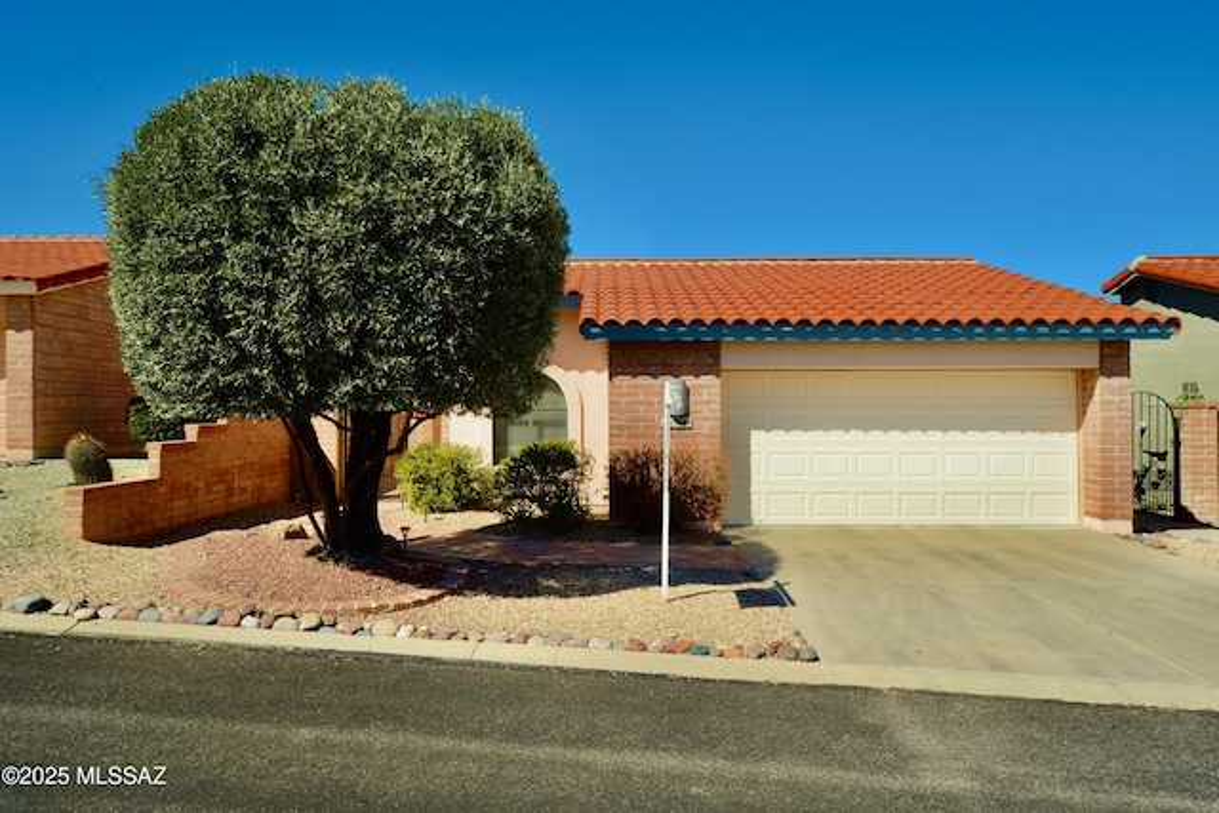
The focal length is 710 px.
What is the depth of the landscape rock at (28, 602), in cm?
554.7
